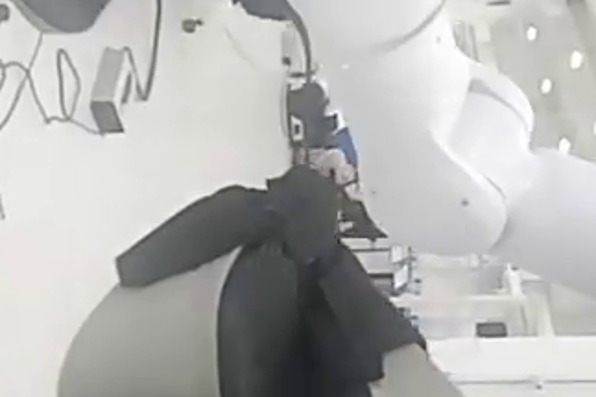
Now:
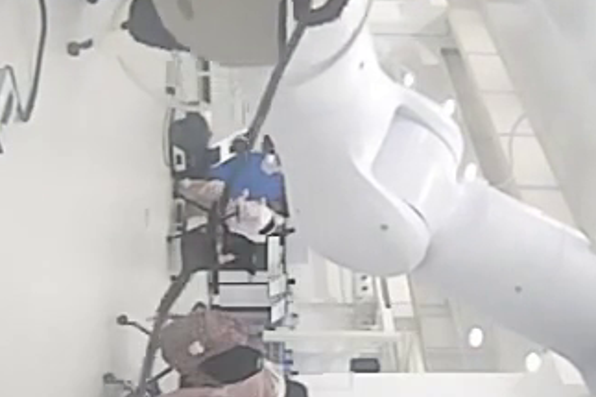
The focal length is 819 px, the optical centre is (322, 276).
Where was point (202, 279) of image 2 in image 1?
hidden
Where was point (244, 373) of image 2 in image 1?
hidden
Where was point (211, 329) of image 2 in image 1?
hidden
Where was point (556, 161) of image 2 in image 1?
out of view
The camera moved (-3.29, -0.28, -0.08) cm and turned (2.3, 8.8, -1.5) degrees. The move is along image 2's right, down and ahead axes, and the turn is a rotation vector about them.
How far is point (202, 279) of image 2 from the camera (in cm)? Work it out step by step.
Match in image 1: hidden, so can't triangulate
Estimated depth ≈ 531.3 cm
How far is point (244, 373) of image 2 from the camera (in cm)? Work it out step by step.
Match in image 1: hidden, so can't triangulate
Estimated depth ≈ 424.8 cm
